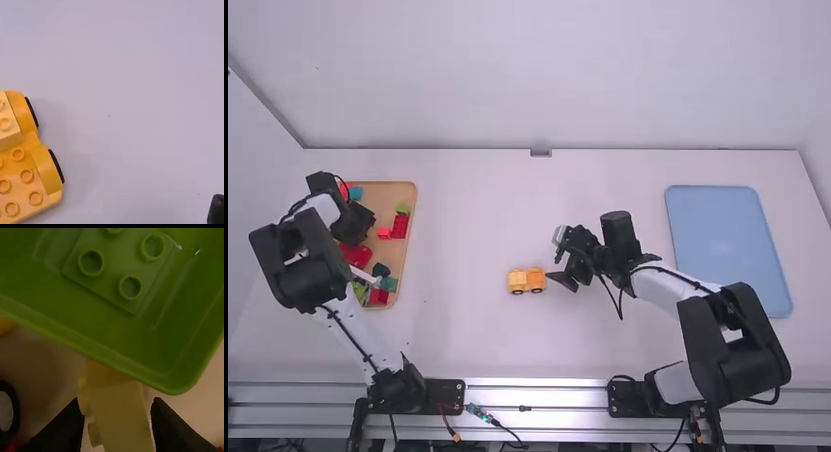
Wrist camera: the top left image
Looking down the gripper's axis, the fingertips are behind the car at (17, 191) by 0.062 m.
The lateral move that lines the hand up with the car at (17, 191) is 0.041 m to the left.
